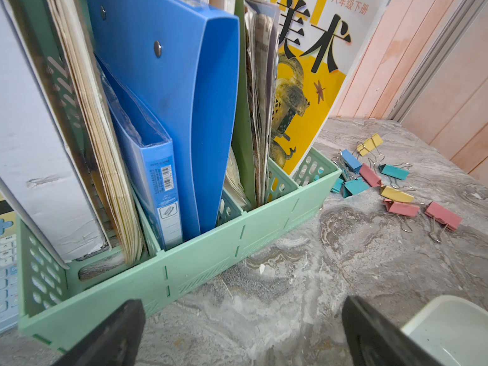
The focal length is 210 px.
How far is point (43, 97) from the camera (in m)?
0.128
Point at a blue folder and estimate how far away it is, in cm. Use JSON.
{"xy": [184, 83], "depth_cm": 11.0}
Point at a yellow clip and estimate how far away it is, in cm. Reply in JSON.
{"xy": [390, 193], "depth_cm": 39.3}
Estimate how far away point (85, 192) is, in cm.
18.2
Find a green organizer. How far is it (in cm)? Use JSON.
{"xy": [64, 304], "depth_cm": 12.8}
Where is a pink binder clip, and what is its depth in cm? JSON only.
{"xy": [369, 175], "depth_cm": 42.7}
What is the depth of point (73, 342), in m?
0.154
